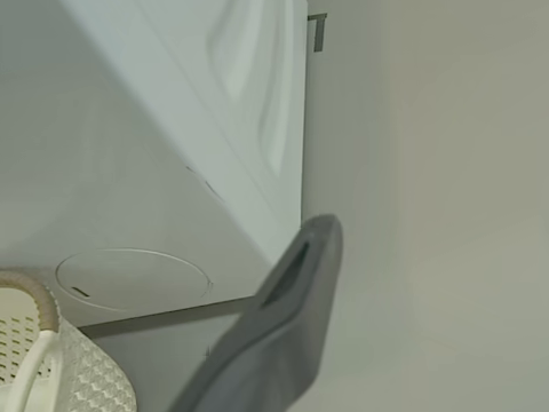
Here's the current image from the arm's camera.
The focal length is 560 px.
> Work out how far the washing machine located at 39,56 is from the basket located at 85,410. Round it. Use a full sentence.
A string stretched from the washing machine located at 39,56 to the basket located at 85,410 would measure 24 centimeters.
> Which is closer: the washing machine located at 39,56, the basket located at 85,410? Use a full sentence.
Out of the washing machine located at 39,56 and the basket located at 85,410, closest to the camera is the washing machine.
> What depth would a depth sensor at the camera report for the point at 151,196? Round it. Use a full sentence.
The distance from the camera to the point at 151,196 is 39 centimeters.
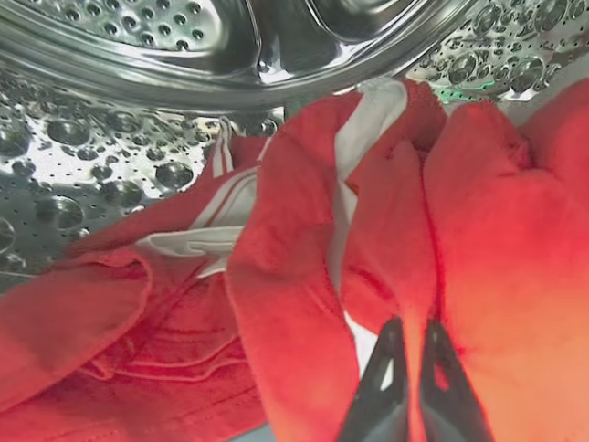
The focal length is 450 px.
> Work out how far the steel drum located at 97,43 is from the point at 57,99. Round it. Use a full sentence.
A string stretched from the steel drum located at 97,43 to the point at 57,99 would measure 5 centimeters.
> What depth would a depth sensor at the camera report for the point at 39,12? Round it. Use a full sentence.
The distance from the camera to the point at 39,12 is 38 centimeters.
